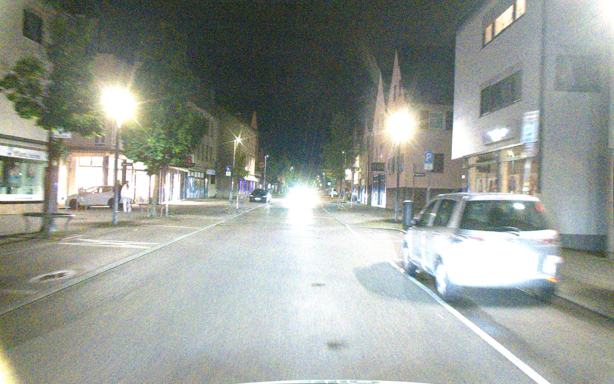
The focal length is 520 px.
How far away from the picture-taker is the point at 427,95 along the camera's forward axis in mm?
37035

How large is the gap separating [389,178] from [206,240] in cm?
2918

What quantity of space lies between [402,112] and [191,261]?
29.8 metres

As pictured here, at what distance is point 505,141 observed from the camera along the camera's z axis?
18898 mm

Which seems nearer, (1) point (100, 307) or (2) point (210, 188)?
(1) point (100, 307)

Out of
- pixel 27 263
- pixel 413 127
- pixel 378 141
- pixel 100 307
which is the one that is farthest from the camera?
pixel 378 141

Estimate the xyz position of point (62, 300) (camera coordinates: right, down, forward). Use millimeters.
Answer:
(-3376, 1440, 6985)

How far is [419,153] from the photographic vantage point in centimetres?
3664

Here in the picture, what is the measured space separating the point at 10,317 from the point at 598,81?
16.7 metres

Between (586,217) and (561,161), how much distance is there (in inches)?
71.0

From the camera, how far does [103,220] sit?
21651 mm

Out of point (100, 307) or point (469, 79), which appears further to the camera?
point (469, 79)

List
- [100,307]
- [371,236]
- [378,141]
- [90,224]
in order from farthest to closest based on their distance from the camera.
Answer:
[378,141] > [90,224] > [371,236] > [100,307]

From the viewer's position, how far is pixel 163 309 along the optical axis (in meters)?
6.69

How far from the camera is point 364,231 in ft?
66.6

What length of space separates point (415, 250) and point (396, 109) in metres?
32.9

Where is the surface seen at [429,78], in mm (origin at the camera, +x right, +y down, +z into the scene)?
(8761, -7804, 38323)

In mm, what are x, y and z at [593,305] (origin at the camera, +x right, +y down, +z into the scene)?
(3893, 1539, 7146)

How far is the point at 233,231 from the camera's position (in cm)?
1969

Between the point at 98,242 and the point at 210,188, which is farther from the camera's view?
the point at 210,188

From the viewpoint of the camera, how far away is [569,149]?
16.1 metres

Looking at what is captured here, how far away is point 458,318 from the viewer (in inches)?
256

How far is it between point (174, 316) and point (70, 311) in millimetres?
1299
